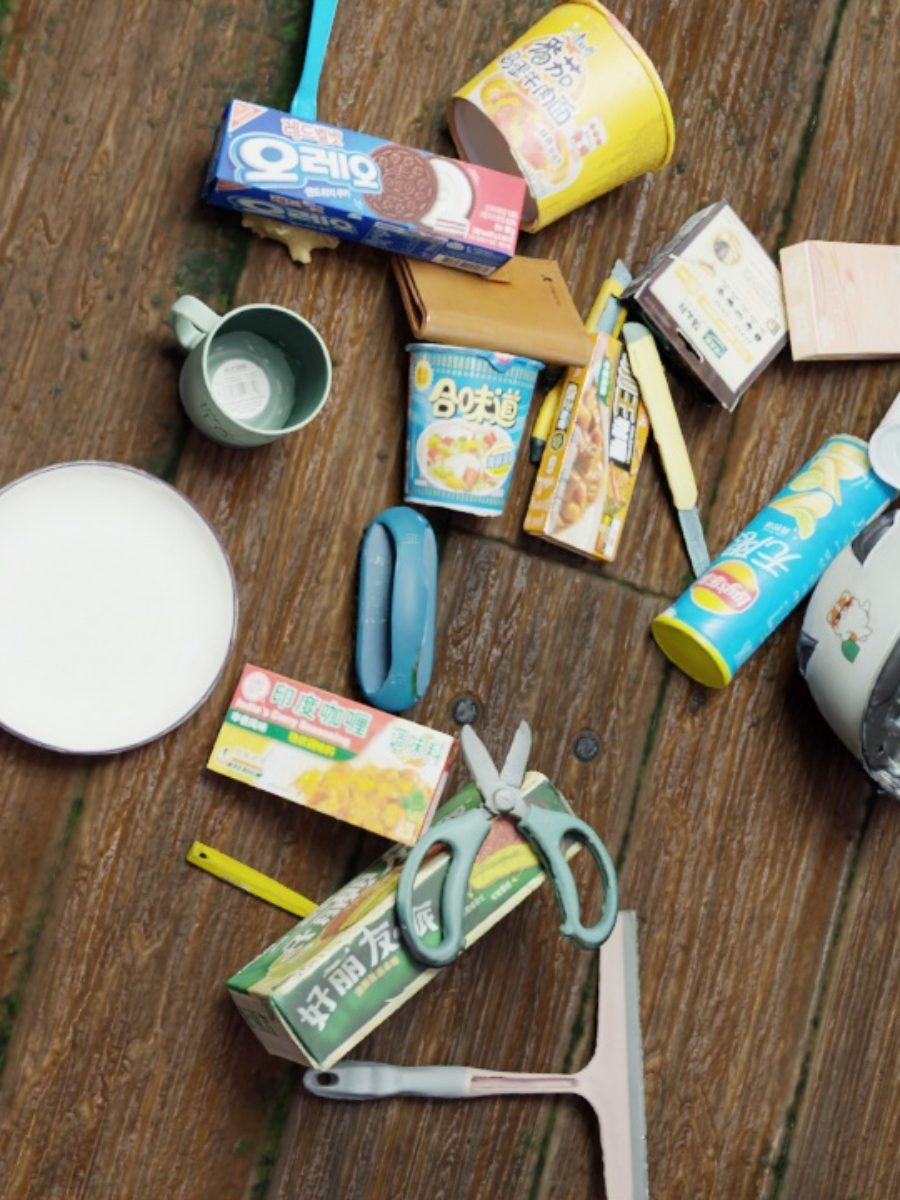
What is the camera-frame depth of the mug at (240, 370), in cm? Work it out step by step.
Edge pixels: (179, 371), (331, 370)
True size parallel to the image plane ≈ 10.0 cm
Apparent size = √((331 − 179)² + (371 − 370)²) = 152 px
Focal length ≈ 1530 px
Distance = focal length × true size / apparent size = 1530 × 10.0 / 152 = 100.7 cm
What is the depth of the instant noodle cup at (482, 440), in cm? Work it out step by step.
Edge pixels: (475, 348), (475, 515)
True size parallel to the image plane ≈ 11.7 cm
Apparent size = 515 − 348 = 167 px
Distance = focal length × true size / apparent size = 1530 × 11.7 / 167 = 107.2 cm
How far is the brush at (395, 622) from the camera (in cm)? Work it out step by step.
Edge pixels: (402, 505), (392, 714)
True size parallel to the image plane ≈ 14.5 cm
Apparent size = √((402 − 392)² + (714 − 505)²) = 209 px
Distance = focal length × true size / apparent size = 1530 × 14.5 / 209 = 106.1 cm
